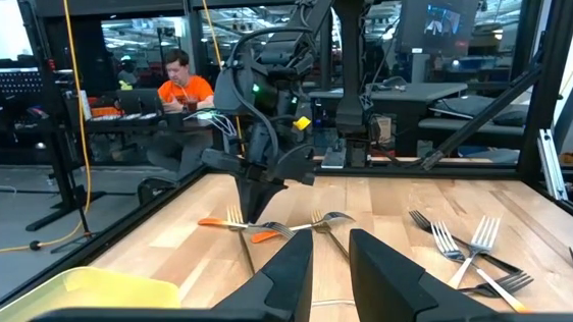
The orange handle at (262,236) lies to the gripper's left.
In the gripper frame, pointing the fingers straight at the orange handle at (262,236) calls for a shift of 6.5 cm to the left and 18.6 cm down.
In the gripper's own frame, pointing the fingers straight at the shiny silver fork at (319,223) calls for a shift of 2.2 cm to the right and 18.1 cm down.
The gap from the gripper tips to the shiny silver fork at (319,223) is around 41.7 cm.
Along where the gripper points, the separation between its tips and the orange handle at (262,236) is 34.1 cm.
